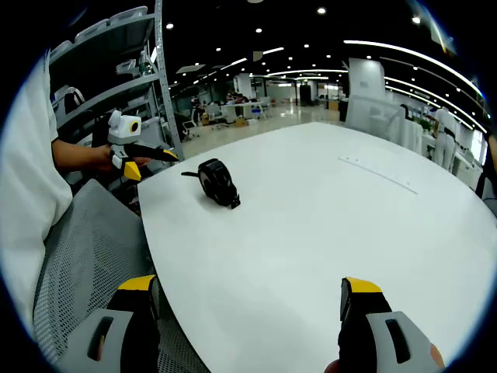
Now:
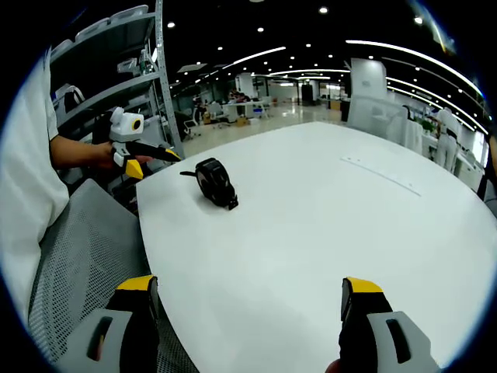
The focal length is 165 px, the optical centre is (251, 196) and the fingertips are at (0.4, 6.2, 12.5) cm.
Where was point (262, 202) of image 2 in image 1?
[264, 201]
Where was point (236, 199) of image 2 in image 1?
[238, 198]
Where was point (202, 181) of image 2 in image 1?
[204, 181]
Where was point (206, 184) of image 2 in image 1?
[208, 184]
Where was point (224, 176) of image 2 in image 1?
[226, 176]
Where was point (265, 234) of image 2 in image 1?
[267, 232]
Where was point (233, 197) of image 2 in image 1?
[235, 197]
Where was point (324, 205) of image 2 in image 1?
[323, 204]
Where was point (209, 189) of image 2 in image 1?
[211, 189]
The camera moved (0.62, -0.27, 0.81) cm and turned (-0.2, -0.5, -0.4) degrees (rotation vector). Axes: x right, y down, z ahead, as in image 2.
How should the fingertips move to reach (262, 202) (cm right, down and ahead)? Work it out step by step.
Same point in image 1: (264, 201)
Lens distortion: small
Corrected for the turn = (264, 201) rotated by (0.2, 0.5, 0.4) degrees = (265, 201)
Disparity in x = 265 - 262 = 3 px, too small to triangulate
Depth ≈ 32.9 cm
Right of the camera = (x - centre x) * depth / focal length = (262 - 251) * 32.9 / 165 = 2.2 cm
Down from the camera = (y - centre y) * depth / focal length = (202 - 196) * 32.9 / 165 = 1.2 cm
From the fingertips = (right, down, depth) - fingertips = (2.2, 1.2, 32.9) - (0.4, 6.2, 12.5) = (1.8, -5.0, 20.4) cm
Would closing now pinch that exact spot? no
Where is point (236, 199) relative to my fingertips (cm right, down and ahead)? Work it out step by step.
Same point in image 1: (238, 198)
Lens distortion: small
Corrected for the turn = (238, 198) rotated by (0.2, 0.5, 0.4) degrees = (239, 197)
Disparity in x = 239 - 236 = 3 px, too small to triangulate
Depth ≈ 33.7 cm
Right of the camera = (x - centre x) * depth / focal length = (236 - 251) * 33.7 / 165 = -3.1 cm
Down from the camera = (y - centre y) * depth / focal length = (199 - 196) * 33.7 / 165 = 0.6 cm
From the fingertips = (right, down, depth) - fingertips = (-3.1, 0.6, 33.7) - (0.4, 6.2, 12.5) = (-3.5, -5.6, 21.2) cm
Would closing now pinch that exact spot? no
